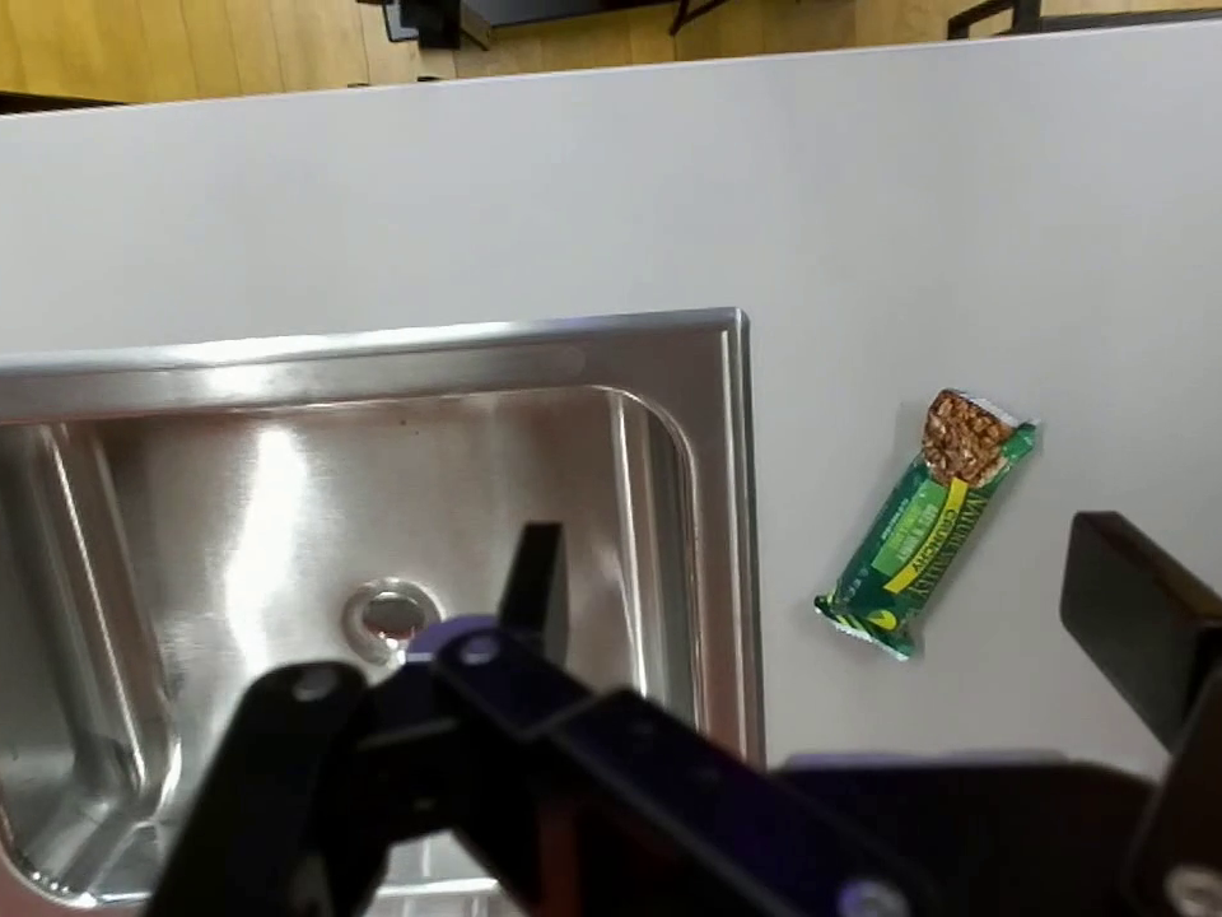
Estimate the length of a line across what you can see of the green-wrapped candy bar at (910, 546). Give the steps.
Real size ≈ 13.4 cm
Endpoints: (858, 637), (993, 406)
Size in the image = √((993 - 858)² + (637 - 406)²) = 268 px
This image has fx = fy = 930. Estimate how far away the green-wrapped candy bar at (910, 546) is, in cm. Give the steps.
Distance = focal length × real size / size in the image = 930 × 13.4 / 268 = 46.5 cm
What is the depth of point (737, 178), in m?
0.43
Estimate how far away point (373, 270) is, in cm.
45.1
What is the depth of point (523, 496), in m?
0.58
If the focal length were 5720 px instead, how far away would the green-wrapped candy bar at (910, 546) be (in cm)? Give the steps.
Distance = focal length × real size / size in the image = 5720 × 13.4 / 268 = 286.0 cm
